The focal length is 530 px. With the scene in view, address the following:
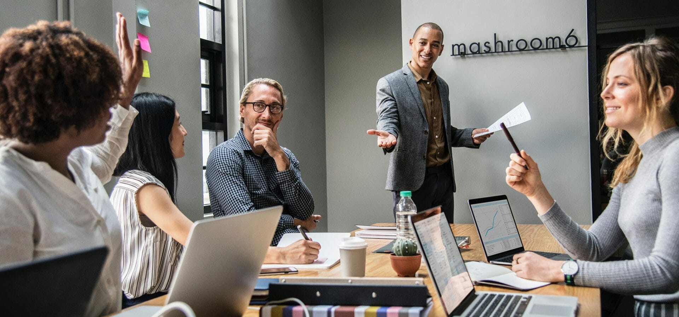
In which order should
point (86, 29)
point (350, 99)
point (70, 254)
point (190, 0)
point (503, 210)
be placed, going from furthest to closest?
point (350, 99) > point (190, 0) > point (86, 29) > point (503, 210) > point (70, 254)

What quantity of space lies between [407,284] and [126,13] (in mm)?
2295

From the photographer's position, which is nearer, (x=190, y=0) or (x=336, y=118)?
(x=190, y=0)

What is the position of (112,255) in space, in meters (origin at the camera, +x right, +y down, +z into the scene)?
(-0.51, 0.22, 1.20)

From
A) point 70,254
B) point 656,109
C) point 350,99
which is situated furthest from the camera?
point 350,99

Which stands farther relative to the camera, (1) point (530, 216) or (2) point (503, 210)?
(1) point (530, 216)

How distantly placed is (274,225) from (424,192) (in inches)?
86.3

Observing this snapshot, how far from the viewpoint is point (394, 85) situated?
3217 millimetres

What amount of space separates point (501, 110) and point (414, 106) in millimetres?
741

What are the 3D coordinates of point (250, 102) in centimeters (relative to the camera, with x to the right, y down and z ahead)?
(-40, -25, 241)

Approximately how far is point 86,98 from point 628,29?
363 cm

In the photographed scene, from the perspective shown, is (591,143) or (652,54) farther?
(591,143)

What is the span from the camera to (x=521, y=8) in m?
3.51

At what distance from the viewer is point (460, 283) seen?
1.12 metres

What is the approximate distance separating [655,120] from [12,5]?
2.38 metres

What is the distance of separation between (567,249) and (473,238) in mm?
534

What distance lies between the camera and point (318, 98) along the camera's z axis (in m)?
5.02

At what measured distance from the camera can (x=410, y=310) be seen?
940mm

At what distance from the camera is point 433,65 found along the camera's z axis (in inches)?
145

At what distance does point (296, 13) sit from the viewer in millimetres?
4594

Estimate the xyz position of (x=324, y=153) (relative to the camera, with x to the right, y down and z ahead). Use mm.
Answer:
(-148, -51, 5148)

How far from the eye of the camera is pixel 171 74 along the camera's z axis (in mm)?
3016

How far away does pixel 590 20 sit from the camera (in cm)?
341
